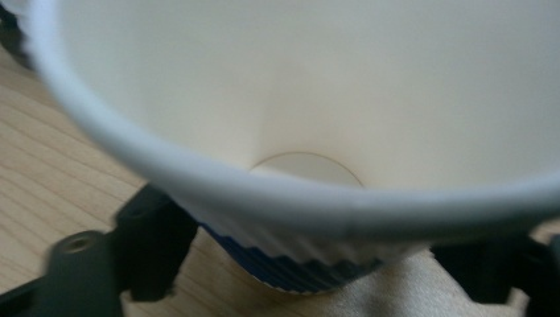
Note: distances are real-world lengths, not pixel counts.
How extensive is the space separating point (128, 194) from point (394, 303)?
11.6 cm

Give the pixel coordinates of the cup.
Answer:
[291,132]

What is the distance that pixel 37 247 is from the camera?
0.11 meters

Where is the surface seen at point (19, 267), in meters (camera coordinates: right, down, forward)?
(-0.098, 0.041, 0.108)

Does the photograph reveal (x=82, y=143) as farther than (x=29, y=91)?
No

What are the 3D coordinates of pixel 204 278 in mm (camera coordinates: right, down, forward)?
(-27, 44, 105)

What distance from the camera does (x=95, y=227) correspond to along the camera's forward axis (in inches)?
4.60

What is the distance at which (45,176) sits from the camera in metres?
0.13

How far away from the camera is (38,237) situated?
0.12 meters

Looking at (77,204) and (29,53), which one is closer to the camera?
(77,204)

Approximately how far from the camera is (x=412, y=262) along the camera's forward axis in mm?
110

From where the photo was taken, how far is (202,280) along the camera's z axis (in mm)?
105

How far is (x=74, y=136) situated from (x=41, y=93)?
44 mm

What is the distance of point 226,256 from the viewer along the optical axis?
0.11m

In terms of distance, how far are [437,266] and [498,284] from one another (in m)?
0.05

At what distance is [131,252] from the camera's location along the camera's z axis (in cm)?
6.5

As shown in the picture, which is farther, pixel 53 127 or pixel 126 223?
pixel 53 127
